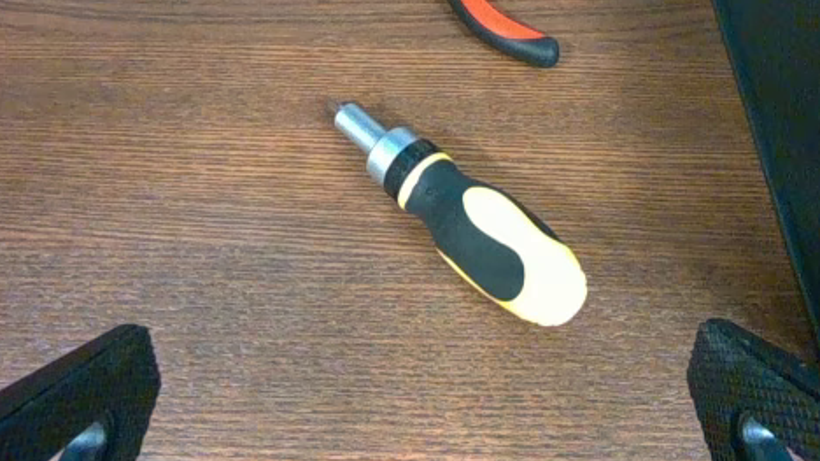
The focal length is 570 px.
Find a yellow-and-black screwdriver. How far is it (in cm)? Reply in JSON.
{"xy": [501, 248], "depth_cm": 17.3}
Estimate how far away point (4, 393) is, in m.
0.068
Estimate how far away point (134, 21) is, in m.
0.267
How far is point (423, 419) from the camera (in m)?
0.177
